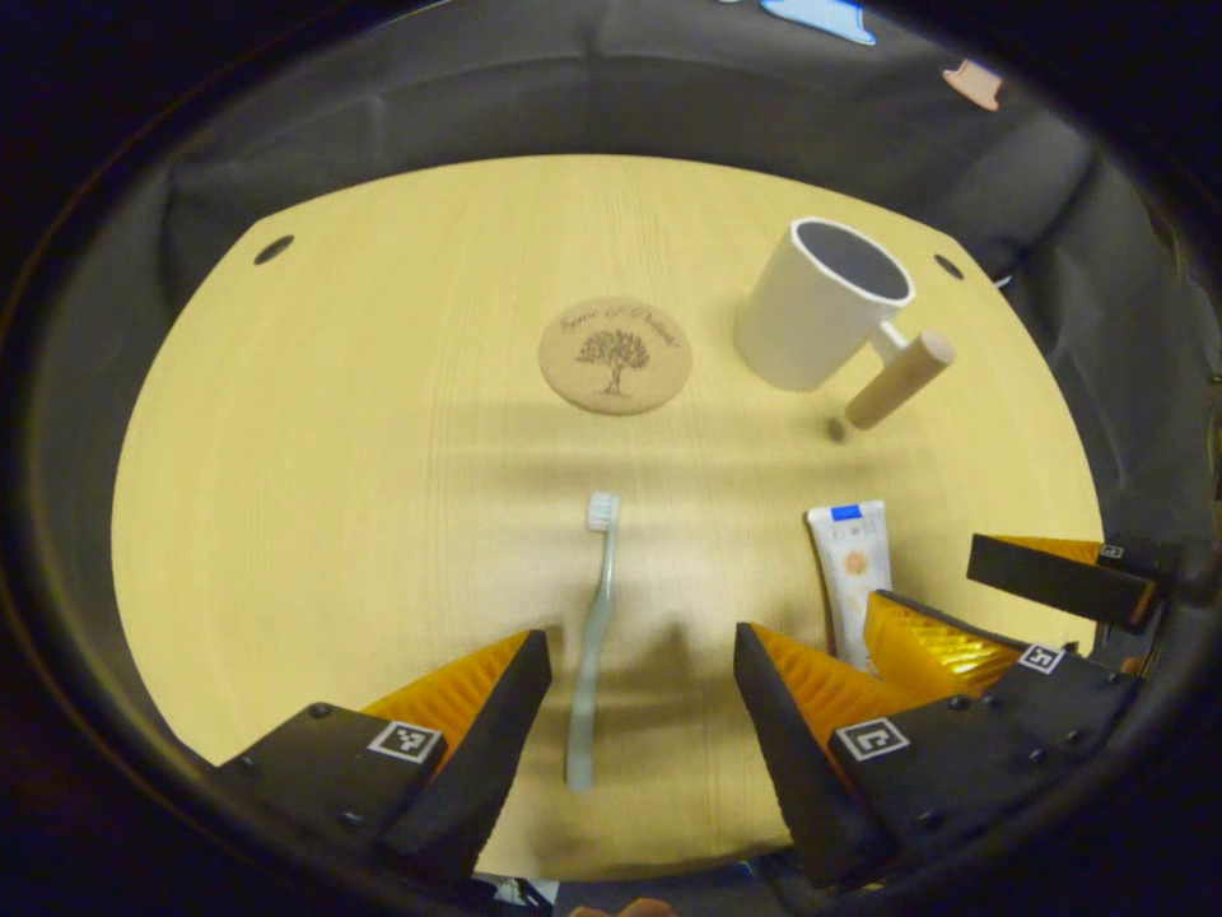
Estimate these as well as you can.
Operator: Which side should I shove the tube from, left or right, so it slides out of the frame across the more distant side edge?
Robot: right
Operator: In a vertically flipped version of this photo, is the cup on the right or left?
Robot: right
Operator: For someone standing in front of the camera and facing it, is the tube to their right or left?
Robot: left
